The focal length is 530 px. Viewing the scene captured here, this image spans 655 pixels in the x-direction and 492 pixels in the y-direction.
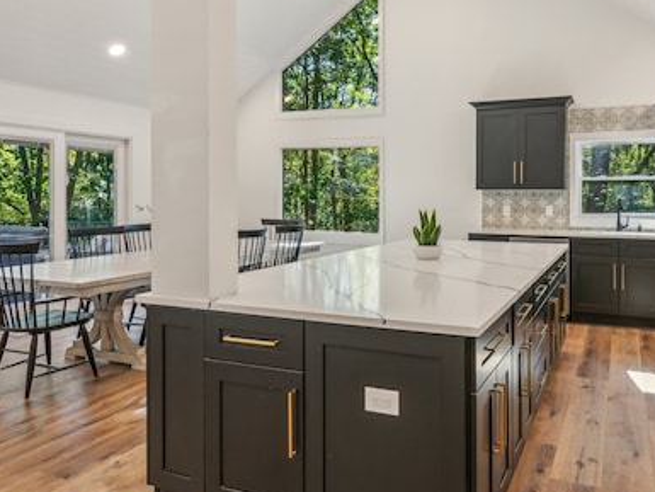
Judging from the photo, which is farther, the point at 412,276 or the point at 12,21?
the point at 12,21

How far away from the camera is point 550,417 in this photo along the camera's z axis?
2999mm

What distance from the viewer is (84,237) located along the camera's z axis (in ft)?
16.4

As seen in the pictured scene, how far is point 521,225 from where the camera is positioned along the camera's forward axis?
5.58 m

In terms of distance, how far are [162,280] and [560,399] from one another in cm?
246

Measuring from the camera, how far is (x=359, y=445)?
1846mm

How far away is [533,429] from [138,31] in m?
4.80

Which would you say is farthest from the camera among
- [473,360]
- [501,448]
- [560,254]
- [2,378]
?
[2,378]

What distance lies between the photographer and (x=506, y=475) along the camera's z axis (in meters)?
2.16

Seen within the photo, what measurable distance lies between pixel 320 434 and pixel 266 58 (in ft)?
18.7

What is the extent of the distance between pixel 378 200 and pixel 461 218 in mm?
1083

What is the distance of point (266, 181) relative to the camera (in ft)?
23.7

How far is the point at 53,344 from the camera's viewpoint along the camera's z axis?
501 centimetres

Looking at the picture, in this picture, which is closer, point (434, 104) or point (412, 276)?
point (412, 276)

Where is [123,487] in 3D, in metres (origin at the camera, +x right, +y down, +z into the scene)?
(-0.87, 1.05, 2.60)

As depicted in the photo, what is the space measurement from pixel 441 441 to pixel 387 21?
18.2 feet

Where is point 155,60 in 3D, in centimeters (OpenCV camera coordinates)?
(-67, -74, 218)

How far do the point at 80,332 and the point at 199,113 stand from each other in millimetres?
2642

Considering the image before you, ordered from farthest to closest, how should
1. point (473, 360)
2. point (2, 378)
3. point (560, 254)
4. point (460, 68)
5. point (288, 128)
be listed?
point (288, 128) → point (460, 68) → point (2, 378) → point (560, 254) → point (473, 360)

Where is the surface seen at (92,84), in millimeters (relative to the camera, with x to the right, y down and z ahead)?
(-2390, -1694, 5795)

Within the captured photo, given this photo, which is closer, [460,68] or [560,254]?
[560,254]

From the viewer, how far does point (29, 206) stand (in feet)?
18.8

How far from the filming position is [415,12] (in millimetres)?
5950
